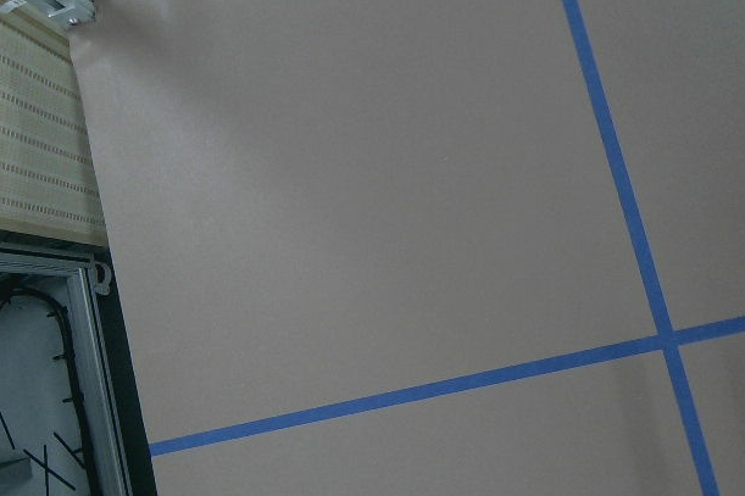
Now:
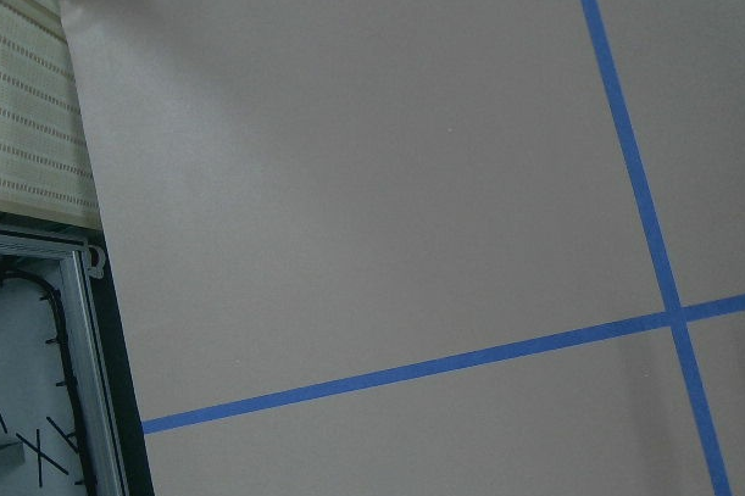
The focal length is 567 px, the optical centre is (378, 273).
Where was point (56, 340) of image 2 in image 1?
[63, 357]
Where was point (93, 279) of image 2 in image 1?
[99, 296]
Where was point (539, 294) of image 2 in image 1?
[534, 318]
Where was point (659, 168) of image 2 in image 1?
[649, 195]
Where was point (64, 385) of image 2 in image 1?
[70, 401]
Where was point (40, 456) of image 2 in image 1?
[48, 472]
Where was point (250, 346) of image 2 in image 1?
[254, 370]
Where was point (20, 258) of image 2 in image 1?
[27, 276]
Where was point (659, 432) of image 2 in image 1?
[653, 452]
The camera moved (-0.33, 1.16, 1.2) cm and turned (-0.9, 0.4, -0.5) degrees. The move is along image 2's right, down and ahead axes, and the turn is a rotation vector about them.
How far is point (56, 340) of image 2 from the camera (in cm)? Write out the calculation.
In image 1: (63, 357)
Lens distortion: small
Without the rotation = (63, 357) rotated by (0.9, -0.4, 0.5) degrees = (58, 345)
Shift in y = 345 - 340 = 5 px, too small to triangulate
Depth ≈ 128.8 cm
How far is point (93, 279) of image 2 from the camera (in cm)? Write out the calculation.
In image 1: (99, 296)
Lens distortion: small
Without the rotation = (99, 296) rotated by (0.9, -0.4, 0.5) degrees = (94, 285)
Shift in y = 285 - 279 = 6 px, too small to triangulate
Depth ≈ 137.3 cm
